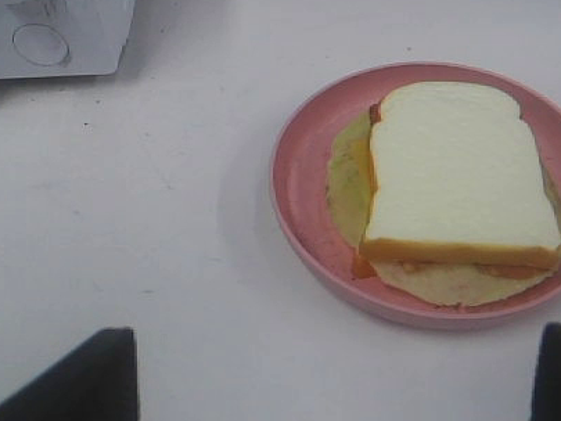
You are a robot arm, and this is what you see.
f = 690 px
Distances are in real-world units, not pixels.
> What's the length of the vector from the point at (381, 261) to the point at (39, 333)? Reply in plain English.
The distance is about 20 centimeters.
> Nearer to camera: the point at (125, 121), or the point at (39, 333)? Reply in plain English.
The point at (39, 333) is nearer the lens.
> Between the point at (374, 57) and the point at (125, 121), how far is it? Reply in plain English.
It comes to 20 centimeters.
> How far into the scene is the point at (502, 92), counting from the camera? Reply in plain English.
Around 44 centimeters.
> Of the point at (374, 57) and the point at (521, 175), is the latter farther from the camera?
Nope.
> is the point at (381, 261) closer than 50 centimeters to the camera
Yep.
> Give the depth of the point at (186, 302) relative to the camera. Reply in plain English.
Close to 41 centimeters.
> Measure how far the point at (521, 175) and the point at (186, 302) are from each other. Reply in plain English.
I'd say 21 centimeters.
